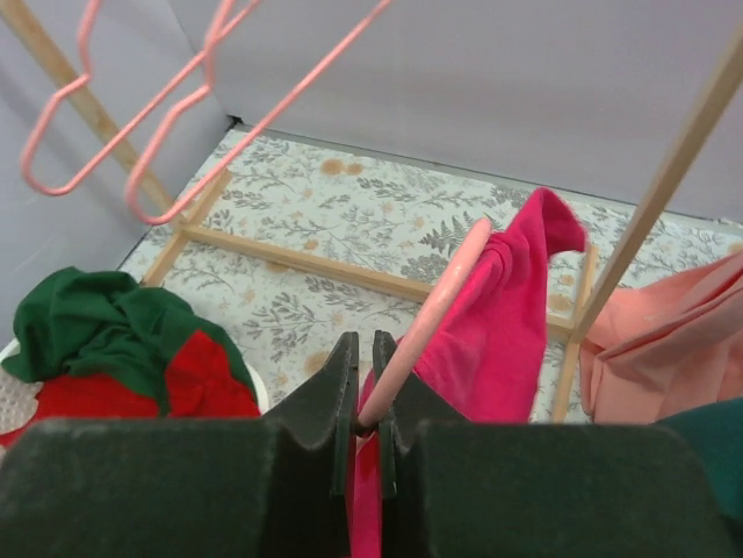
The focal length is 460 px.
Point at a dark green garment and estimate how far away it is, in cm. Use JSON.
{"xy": [81, 324], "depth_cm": 53.9}
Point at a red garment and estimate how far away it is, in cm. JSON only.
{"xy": [202, 386], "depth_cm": 52.7}
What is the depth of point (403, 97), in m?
0.695
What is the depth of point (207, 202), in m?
0.760
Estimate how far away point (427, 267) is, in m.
0.649
